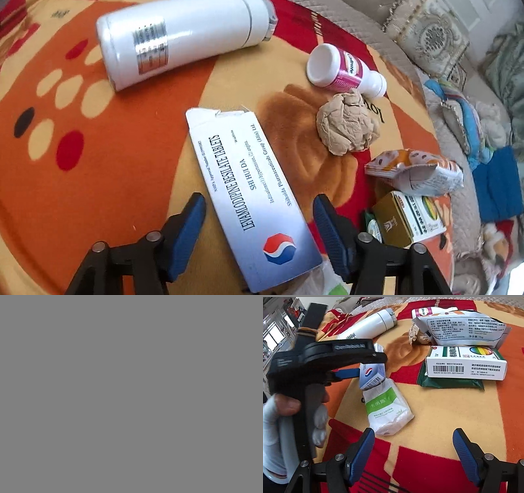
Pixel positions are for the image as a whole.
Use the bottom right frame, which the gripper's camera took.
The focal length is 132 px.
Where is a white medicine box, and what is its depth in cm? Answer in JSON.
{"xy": [465, 364], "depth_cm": 14.1}
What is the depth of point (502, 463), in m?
0.066
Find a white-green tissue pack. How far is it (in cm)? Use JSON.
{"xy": [387, 408], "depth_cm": 16.0}
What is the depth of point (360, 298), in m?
1.160
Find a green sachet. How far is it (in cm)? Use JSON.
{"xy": [450, 381], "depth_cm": 16.7}
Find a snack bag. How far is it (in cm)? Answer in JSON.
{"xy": [464, 328], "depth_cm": 14.4}
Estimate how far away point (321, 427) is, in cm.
11.9
